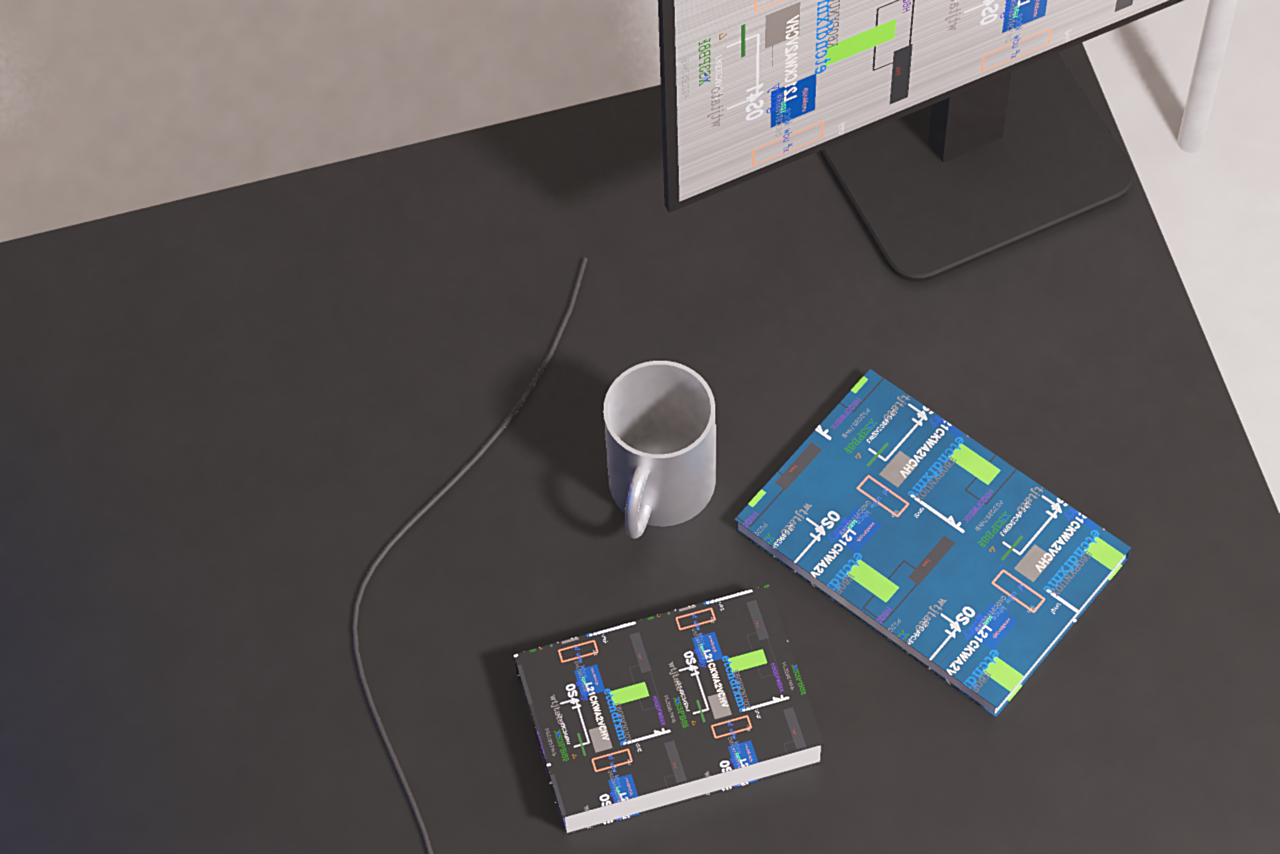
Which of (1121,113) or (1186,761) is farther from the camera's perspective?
(1121,113)

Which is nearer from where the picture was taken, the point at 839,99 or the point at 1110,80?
the point at 839,99

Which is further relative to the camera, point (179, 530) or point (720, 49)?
point (179, 530)

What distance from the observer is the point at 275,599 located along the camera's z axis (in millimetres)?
2365

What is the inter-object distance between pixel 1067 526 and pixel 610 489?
1.150ft

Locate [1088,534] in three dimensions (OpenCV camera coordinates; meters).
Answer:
(0.340, 0.081, 2.354)

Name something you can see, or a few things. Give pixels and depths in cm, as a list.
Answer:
- book (933, 541): 235.5 cm

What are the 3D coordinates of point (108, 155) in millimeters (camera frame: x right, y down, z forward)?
(-590, -302, 3452)

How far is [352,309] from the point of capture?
2486 millimetres

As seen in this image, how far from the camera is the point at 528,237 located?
251.5cm

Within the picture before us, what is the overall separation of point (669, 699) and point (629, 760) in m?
0.06

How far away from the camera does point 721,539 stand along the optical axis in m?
2.38

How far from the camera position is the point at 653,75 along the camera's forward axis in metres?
3.49

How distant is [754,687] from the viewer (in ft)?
7.48

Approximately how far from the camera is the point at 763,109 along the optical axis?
231.8 centimetres

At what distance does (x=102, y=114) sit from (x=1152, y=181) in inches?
45.97

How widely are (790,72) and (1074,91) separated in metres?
0.36

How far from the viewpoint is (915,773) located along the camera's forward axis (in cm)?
228.4
